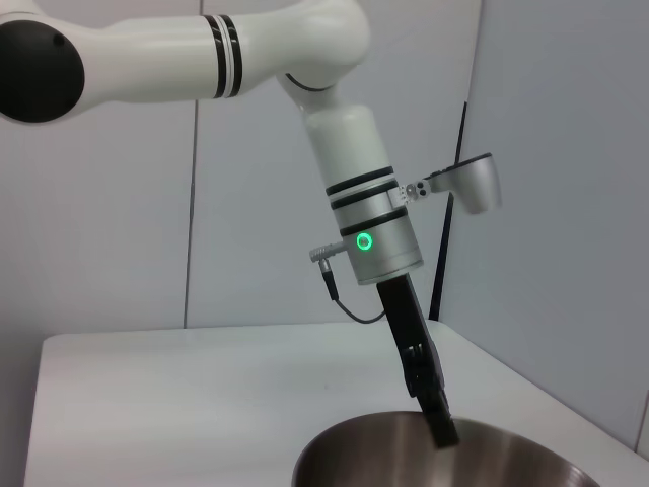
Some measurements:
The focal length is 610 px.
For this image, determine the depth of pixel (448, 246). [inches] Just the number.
38.7
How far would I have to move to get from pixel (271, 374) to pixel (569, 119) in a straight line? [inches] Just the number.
18.7
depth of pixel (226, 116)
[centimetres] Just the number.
80.5
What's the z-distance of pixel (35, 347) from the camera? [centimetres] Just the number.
79.3
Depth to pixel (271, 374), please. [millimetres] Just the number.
749
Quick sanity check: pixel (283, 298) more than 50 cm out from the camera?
Yep
